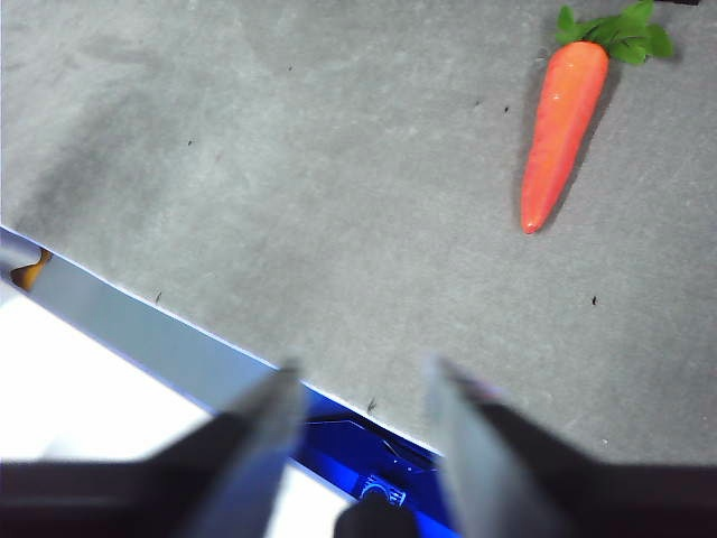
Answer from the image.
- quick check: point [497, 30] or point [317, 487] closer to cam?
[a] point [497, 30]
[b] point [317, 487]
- b
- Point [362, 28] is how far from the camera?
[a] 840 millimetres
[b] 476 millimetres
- b
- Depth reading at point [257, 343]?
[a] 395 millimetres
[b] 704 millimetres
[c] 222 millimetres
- a
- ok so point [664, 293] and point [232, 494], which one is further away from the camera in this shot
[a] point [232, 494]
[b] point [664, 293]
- b
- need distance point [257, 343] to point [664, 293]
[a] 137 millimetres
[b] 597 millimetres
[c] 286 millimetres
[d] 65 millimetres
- c
